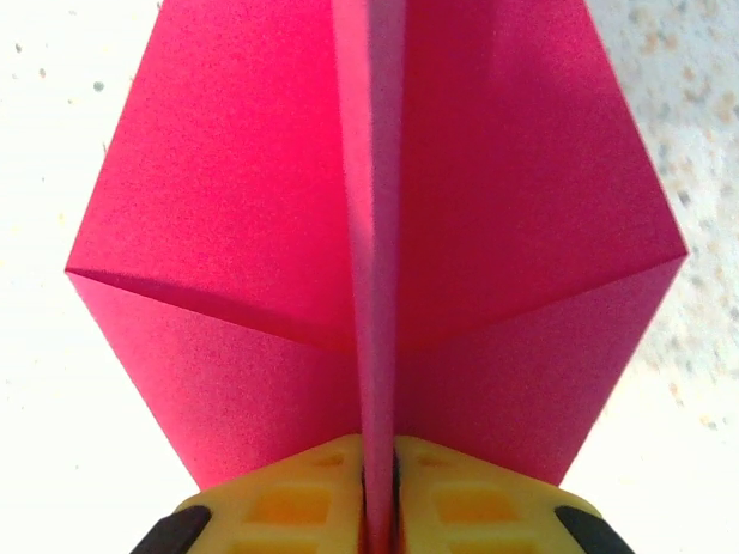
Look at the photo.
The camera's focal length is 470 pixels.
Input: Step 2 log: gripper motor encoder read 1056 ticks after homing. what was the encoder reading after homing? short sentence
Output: The encoder read 1056 ticks after homing.
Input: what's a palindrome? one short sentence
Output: It's a word or phrase that reads the same forwards and backwards.
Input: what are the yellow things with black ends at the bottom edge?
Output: the gripper's fingers
Input: I'm trying to figure out if the surface at [543, 509] or the surface at [587, 328] is closer to the camera. Which?
Output: the surface at [543, 509]
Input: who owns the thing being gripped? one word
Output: Unknown
Input: Give me the depth of the point located at [228, 231]. (in cm)
Output: 8.4 cm
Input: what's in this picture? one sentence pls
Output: A yellow two-finger gripper is pinching a folded pink-red paper object along its central ridge, above a pale speckled surface.
Input: How much distance separates the camera from the surface at [603, 510]? (in cm)
Output: 11.5 cm
